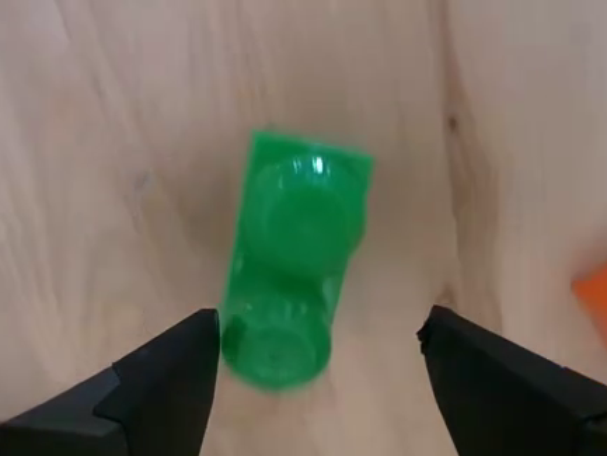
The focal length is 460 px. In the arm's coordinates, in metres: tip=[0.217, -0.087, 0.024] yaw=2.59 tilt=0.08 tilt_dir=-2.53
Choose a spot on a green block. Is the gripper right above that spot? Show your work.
Green block: pixel (300, 222)
Where the gripper would land: (323, 336)
Offset right in the picture ≈ -0.006 m
Offset up in the picture ≈ 0.027 m
Picture right, in the arm's axes = (cos(yaw), sin(yaw)) = (cos(2.59), sin(2.59)) = (-0.852, 0.524)
Picture up, in the arm's axes = (-sin(yaw), cos(yaw)) = (-0.524, -0.852)
Move = offset right · picture right + offset up · picture up = -0.006 · (-0.852, 0.524) + 0.027 · (-0.524, -0.852) = (-0.009, -0.026) m
Target = tip + move = (0.217, -0.087) + (-0.009, -0.026) = (0.208, -0.113) m
Distance to move = √((-0.009)² + (-0.026)²) = 0.028 m
Lined up (within 0.02 m)? 0.028 ≥ 0.02, so no
